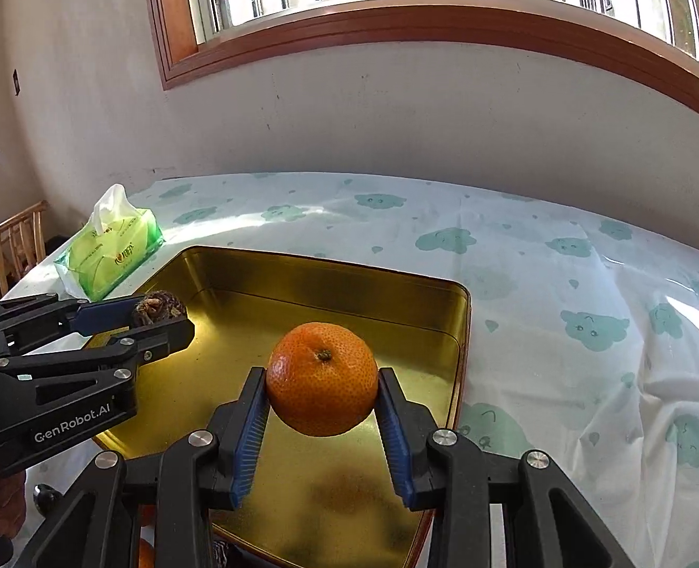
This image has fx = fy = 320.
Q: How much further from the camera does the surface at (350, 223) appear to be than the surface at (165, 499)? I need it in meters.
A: 0.321 meters
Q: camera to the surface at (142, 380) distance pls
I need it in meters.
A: 0.205 meters
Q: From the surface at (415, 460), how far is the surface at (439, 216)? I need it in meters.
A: 0.338 meters
